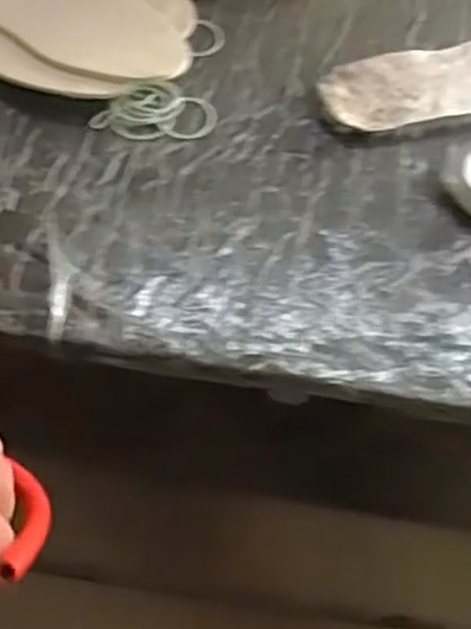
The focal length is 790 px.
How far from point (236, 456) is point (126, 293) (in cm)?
62.8

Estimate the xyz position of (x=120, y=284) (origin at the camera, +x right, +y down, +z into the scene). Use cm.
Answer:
(-7.6, -2.1, 52.0)

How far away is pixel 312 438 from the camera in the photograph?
3.578 feet

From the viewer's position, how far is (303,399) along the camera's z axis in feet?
3.541

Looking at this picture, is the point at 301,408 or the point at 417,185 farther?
the point at 301,408

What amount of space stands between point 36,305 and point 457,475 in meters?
0.715

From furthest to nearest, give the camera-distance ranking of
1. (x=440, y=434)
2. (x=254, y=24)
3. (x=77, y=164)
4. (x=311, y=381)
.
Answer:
(x=440, y=434) → (x=254, y=24) → (x=77, y=164) → (x=311, y=381)

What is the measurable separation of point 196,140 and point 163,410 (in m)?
0.578

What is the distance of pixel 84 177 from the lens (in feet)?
1.818

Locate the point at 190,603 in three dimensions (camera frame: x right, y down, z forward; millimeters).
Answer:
(-65, 393, 1182)

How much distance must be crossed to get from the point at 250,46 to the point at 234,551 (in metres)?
0.748

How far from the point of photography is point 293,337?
0.517m

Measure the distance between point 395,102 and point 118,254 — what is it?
24.1 cm

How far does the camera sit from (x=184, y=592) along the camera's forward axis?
3.870 feet

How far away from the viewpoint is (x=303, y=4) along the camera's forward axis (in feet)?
2.146

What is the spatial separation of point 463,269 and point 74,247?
10.39 inches

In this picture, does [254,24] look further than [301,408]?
No

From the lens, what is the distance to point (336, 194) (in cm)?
56.8

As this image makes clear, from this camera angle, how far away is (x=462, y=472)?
105.8cm

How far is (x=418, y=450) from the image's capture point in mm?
1064

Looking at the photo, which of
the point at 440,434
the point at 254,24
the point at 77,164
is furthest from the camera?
the point at 440,434

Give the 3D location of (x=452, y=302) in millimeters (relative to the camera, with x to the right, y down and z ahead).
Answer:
(143, -10, 535)

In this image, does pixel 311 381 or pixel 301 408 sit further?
pixel 301 408
